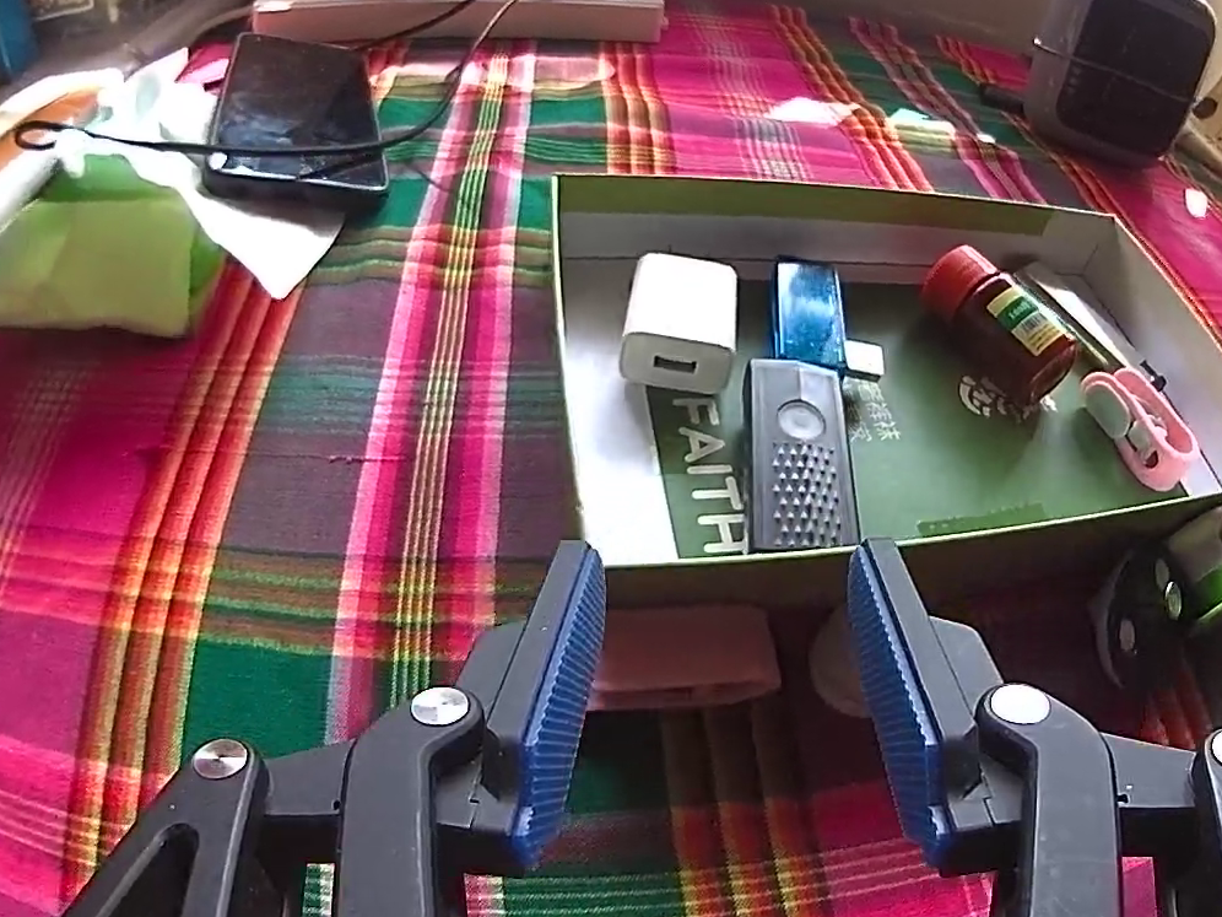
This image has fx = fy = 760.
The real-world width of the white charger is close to 3.2cm.
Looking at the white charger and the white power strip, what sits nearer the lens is the white charger.
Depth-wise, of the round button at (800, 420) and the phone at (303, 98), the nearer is the round button.
